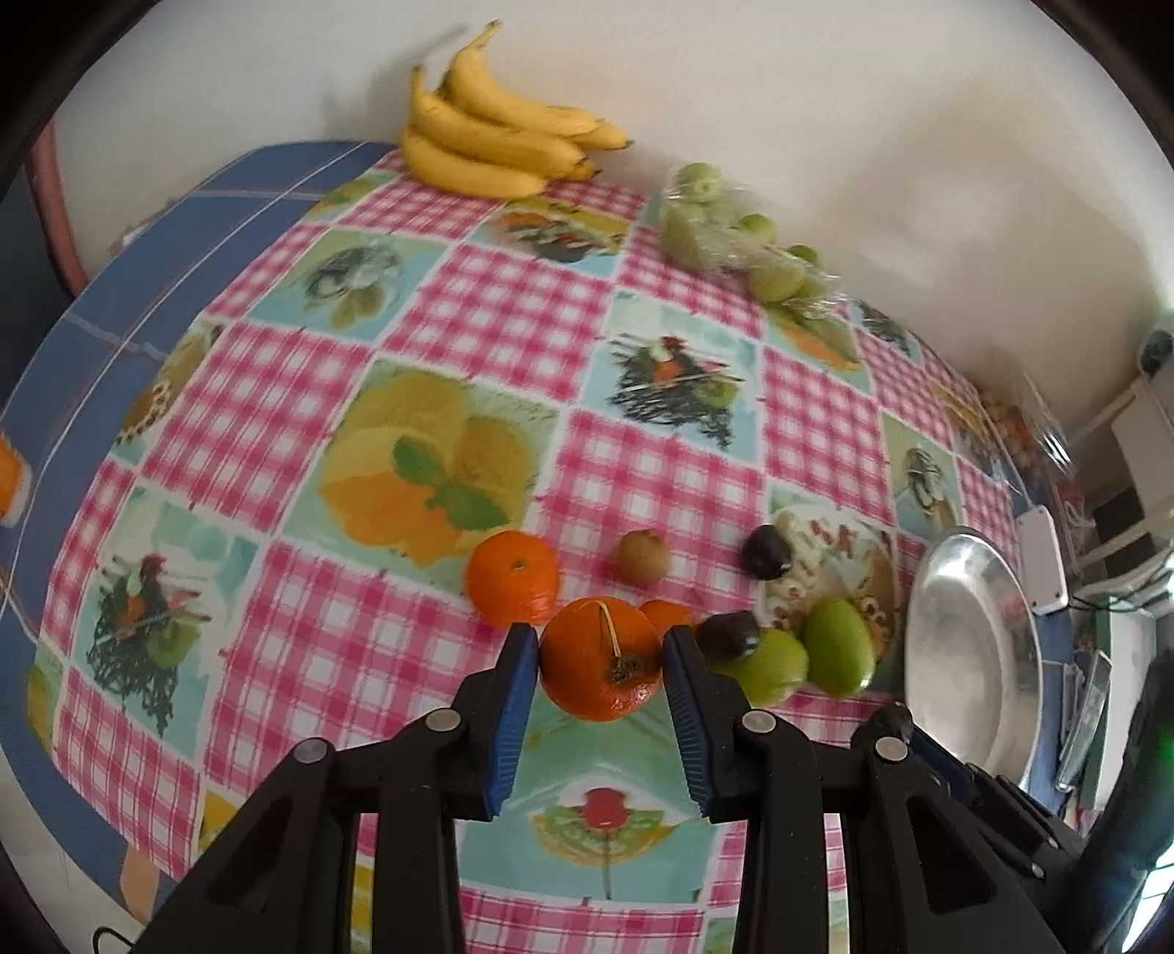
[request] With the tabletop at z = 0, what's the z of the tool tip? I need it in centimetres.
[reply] 7.0 cm
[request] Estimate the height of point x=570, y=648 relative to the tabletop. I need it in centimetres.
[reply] 8.2 cm
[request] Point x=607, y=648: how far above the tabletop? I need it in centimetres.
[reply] 8.6 cm
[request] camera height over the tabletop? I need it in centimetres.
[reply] 20.0 cm
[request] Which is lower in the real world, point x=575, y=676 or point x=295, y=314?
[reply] point x=295, y=314
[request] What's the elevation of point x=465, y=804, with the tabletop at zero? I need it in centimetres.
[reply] 12.1 cm
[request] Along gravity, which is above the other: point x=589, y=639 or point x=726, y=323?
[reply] point x=589, y=639
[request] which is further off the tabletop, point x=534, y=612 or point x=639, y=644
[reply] point x=639, y=644
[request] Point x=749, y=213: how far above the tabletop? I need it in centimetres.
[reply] 3.8 cm
